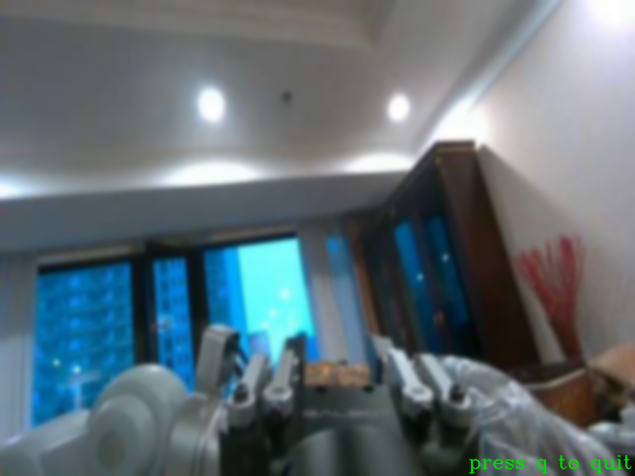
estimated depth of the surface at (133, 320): 2.8 meters
